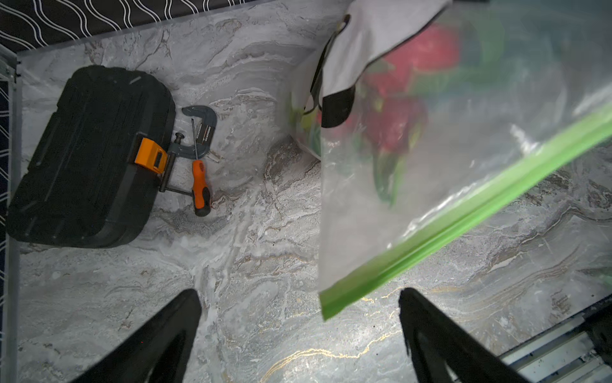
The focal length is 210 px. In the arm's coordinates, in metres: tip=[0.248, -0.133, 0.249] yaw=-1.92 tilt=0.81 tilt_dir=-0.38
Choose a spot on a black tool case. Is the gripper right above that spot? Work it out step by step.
Black tool case: at (83, 198)
Going straight down, the gripper lands at: (297, 276)
Gap right in the picture ≈ -0.277 m
Gap up in the picture ≈ 0.091 m
Picture right, in the arm's axes = (cos(yaw), sin(yaw)) = (cos(-1.92), sin(-1.92)) = (-0.342, -0.940)
Picture up, in the arm's axes = (-sin(yaw), cos(yaw)) = (0.940, -0.342)
Move = gap right * picture right + gap up * picture up = -0.277 * (-0.342, -0.940) + 0.091 * (0.940, -0.342) = (0.180, 0.229) m
New position = tip + move = (0.248, -0.133) + (0.180, 0.229) = (0.428, 0.096) m
Distance to move = sqrt(0.180^2 + 0.229^2) = 0.291 m
Lined up (within 0.02 m)? 0.291 >= 0.02, so no
